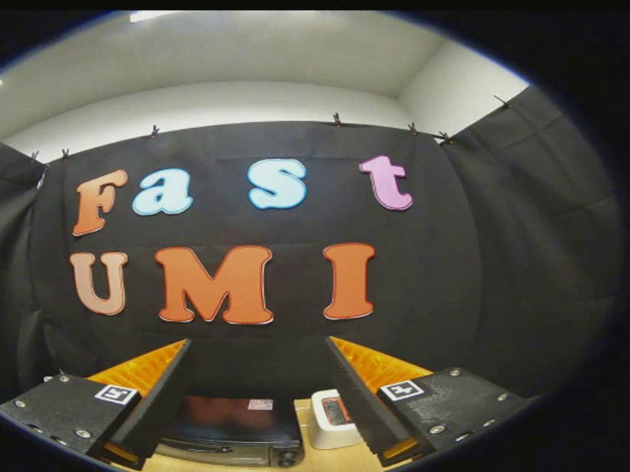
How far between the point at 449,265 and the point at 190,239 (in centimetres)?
103.3

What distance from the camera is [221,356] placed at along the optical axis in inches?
27.62

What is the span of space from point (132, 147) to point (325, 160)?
0.853 meters

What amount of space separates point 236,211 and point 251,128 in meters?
0.450

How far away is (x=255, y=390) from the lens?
0.689 m

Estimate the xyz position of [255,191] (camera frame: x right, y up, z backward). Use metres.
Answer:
(-0.208, 0.186, -0.875)

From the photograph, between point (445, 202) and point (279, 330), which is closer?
point (279, 330)

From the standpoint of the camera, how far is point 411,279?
91.2 cm

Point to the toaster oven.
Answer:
(229, 429)

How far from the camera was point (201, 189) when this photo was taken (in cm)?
84.2

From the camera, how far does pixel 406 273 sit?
91.2 cm

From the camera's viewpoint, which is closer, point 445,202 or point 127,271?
point 127,271

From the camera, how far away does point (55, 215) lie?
2.213 feet

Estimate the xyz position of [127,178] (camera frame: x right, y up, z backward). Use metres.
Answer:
(-0.748, 0.299, -0.805)

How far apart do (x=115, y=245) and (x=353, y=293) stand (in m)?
0.901

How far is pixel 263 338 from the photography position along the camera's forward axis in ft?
2.448

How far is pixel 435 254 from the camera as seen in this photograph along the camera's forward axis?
3.174 ft
